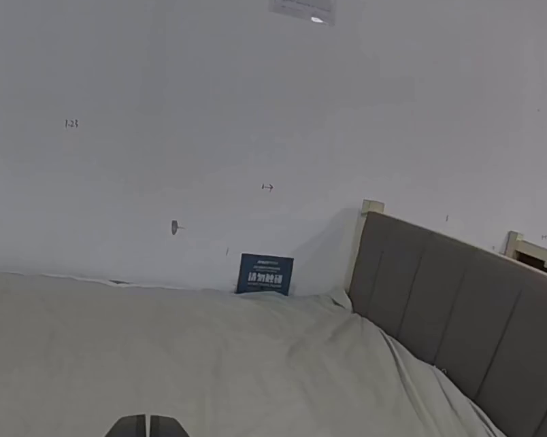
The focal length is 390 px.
Length of the straight line joining the spot at pixel column 363, row 138 and the spot at pixel column 401, row 207 (m)? Leave out the unit. -> 0.28
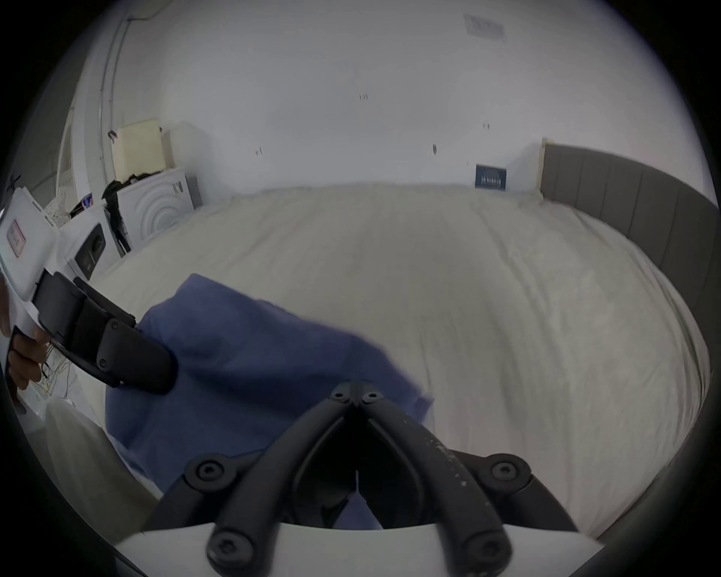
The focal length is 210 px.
Length of the straight line joining the spot at pixel column 504, row 351 and the spot at pixel column 461, row 167 (m)? Leave out the unit. -> 1.06
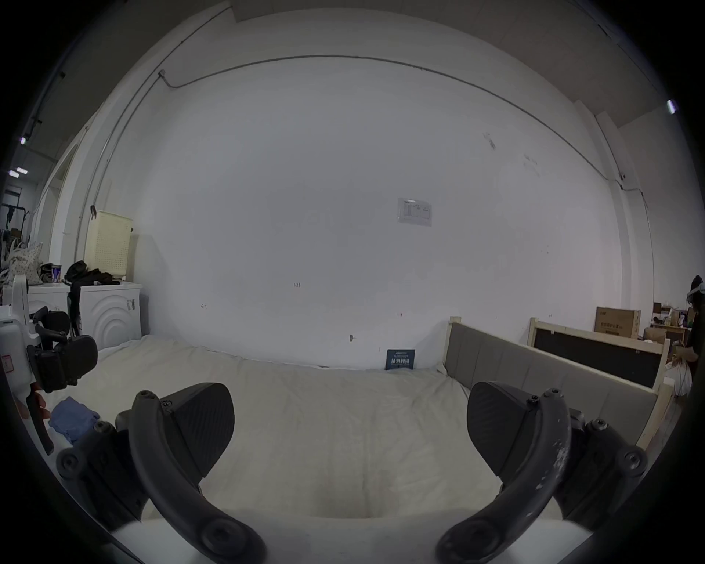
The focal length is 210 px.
Length of the straight line joining the spot at pixel column 355, row 325 and the spot at pixel column 285, row 365 (m)? Leave out the unit. -> 0.47
